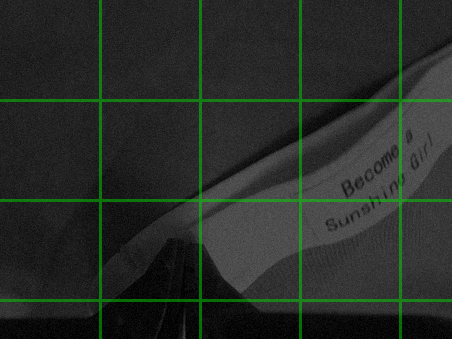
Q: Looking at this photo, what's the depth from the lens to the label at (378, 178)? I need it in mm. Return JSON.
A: {"result_mm": 155}
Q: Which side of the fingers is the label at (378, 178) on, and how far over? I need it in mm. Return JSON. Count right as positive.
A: {"right_mm": 70}
